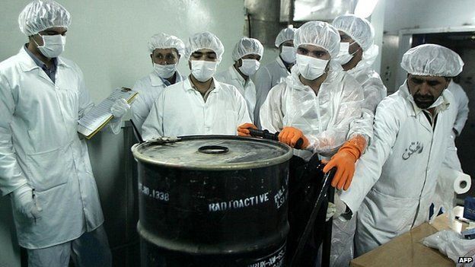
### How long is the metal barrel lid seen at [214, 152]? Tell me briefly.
Around 0.52 m long.

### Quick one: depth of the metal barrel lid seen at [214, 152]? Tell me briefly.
I'd say 1.47 m.

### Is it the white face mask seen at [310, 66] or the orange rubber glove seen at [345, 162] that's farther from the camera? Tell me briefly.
My answer is the white face mask.

